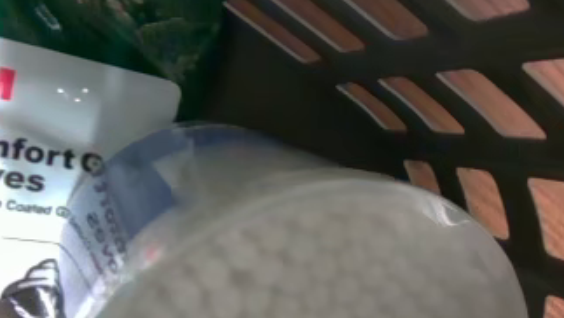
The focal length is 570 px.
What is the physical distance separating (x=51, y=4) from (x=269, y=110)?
0.194ft

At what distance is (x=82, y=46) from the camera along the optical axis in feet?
0.453

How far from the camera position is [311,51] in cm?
13.0

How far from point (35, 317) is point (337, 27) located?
103mm

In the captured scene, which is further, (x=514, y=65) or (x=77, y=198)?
(x=77, y=198)

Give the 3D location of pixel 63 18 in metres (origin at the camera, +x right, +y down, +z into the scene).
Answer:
(-0.052, -0.034, 0.136)

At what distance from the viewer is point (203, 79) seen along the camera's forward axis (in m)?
0.148

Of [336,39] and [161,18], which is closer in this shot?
[336,39]

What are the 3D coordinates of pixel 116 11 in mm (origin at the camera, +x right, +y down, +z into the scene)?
(-40, -35, 137)

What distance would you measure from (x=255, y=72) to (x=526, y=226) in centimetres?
7.5

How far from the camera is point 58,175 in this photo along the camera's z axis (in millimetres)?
140

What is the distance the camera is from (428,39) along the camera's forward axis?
94 millimetres

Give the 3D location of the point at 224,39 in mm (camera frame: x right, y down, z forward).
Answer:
(-14, -30, 143)

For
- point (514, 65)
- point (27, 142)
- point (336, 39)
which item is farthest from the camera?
point (27, 142)

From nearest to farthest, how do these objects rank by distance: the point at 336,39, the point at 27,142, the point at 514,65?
1. the point at 514,65
2. the point at 336,39
3. the point at 27,142

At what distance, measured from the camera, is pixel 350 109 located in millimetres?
153

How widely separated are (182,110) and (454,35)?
0.080 m

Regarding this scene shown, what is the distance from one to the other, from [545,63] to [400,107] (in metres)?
0.052

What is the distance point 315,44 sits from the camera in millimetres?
125

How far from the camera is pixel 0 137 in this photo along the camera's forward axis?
135 mm

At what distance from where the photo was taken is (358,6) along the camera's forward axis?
97mm
